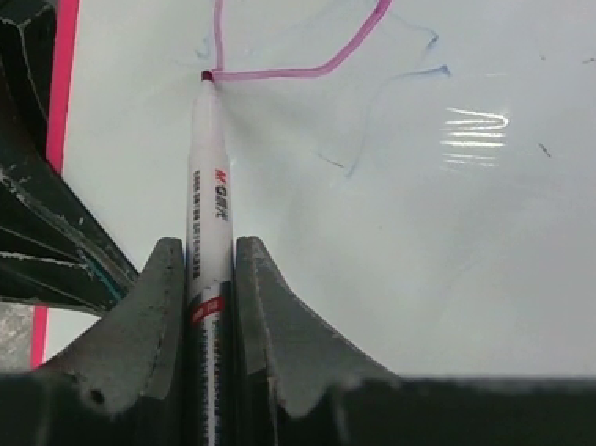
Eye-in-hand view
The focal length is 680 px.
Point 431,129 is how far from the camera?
Point 431,129 appears at a camera distance of 17.8cm.
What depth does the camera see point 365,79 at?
Seen from the camera, point 365,79 lies at a depth of 17.4cm.
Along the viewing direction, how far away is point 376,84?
The depth at point 376,84 is 17.4cm.
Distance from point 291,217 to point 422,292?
From point 422,292 to point 291,217 it is 4.5cm.
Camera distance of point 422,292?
Seen from the camera, point 422,292 lies at a depth of 21.2cm.
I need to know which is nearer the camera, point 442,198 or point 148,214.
Between point 442,198 and point 148,214, the one closer to the camera is point 442,198.
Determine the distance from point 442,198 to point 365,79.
Point 365,79 lies at a distance from point 442,198 of about 4.0cm.
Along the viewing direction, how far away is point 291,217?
Looking through the camera, point 291,217 is about 20.7cm away.
